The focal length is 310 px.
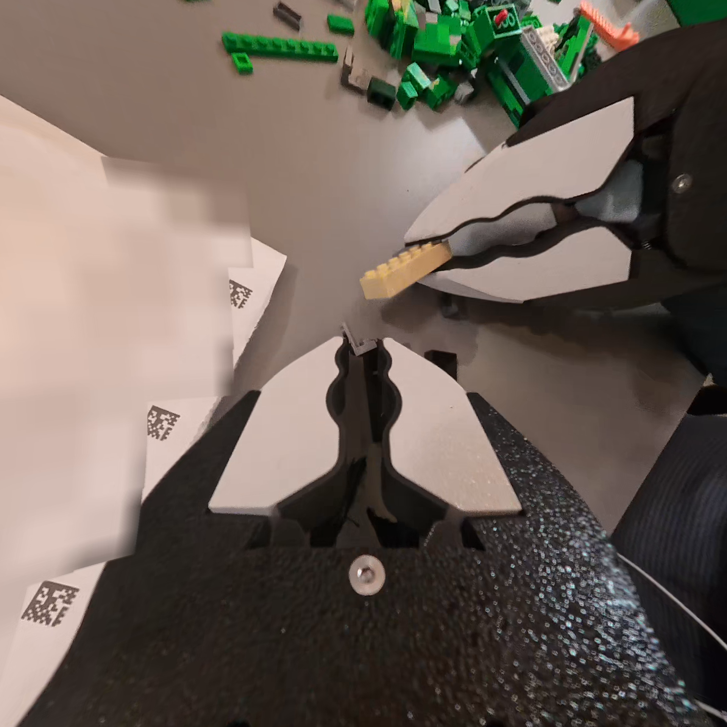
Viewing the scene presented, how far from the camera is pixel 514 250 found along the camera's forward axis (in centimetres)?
14.3

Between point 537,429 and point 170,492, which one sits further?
point 537,429

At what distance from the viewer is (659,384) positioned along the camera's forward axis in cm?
24.3

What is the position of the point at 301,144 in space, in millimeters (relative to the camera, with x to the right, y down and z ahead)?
(-34, -119, 166)

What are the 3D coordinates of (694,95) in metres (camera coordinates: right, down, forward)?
(0.109, -0.088, 0.100)

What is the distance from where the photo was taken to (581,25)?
0.754 ft

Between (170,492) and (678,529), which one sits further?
(678,529)

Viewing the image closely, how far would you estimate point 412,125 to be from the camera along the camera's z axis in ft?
0.645

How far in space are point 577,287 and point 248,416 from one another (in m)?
0.148

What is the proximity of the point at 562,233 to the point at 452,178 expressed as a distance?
0.100 metres

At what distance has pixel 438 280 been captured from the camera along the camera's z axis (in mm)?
153

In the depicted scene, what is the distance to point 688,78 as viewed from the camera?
0.101 meters

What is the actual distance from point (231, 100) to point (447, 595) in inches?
8.54

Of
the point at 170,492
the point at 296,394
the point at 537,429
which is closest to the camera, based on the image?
the point at 170,492

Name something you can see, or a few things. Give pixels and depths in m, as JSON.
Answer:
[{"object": "grey counter", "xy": [354, 165], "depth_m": 0.175}, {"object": "long green plate", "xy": [279, 47], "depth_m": 0.167}]

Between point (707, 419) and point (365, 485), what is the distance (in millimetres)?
340

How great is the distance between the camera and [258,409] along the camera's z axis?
0.088 meters

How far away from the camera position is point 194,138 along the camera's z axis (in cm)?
14.6
